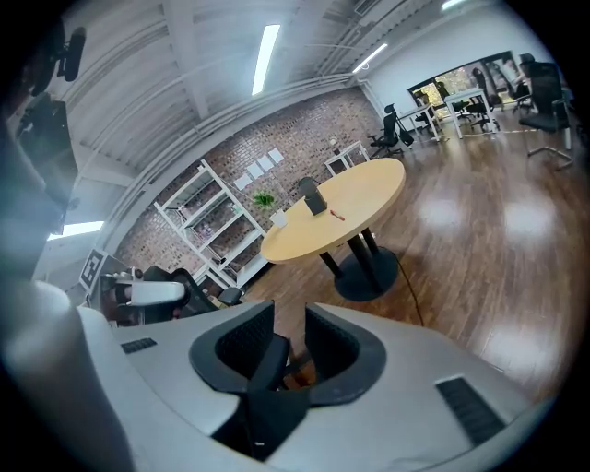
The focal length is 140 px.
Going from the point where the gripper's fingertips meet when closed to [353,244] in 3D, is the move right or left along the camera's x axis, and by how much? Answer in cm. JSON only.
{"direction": "right", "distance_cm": 33.2}

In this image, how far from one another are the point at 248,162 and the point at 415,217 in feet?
8.519

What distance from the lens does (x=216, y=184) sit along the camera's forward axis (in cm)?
213.9

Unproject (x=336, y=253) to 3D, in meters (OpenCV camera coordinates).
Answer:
(0.474, 0.227, 1.509)

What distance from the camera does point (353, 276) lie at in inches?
43.00

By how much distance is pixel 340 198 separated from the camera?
2.143ft

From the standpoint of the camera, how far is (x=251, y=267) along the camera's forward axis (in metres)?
2.231

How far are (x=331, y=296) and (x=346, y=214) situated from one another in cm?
86.3

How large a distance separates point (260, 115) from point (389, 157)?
2.942 m

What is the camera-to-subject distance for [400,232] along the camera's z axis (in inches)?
43.24

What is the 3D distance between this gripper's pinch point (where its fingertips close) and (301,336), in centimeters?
113.9

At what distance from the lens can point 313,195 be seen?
0.642m

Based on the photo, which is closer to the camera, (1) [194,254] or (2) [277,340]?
(2) [277,340]

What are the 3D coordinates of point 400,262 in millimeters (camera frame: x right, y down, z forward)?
(818, 219, 900)

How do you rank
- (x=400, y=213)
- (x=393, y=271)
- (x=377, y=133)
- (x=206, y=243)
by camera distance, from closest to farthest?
(x=393, y=271) < (x=400, y=213) < (x=206, y=243) < (x=377, y=133)

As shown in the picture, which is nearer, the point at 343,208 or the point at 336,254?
the point at 343,208

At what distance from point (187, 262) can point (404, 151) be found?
5060mm

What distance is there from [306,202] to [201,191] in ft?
7.295

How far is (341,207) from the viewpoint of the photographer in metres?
0.564

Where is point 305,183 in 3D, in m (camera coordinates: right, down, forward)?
(0.058, -0.245, 0.657)

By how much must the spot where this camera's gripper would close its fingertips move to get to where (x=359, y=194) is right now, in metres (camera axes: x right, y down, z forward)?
(0.289, -0.225, 0.449)

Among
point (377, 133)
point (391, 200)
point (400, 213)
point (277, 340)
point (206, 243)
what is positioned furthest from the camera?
point (377, 133)

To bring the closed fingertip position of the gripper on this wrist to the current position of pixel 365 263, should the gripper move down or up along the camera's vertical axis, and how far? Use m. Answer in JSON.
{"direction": "down", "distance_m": 0.121}

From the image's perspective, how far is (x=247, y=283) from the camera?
7.179 ft

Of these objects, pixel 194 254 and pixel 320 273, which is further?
pixel 194 254

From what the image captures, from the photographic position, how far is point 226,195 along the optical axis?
2132 millimetres

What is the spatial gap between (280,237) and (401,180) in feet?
2.070
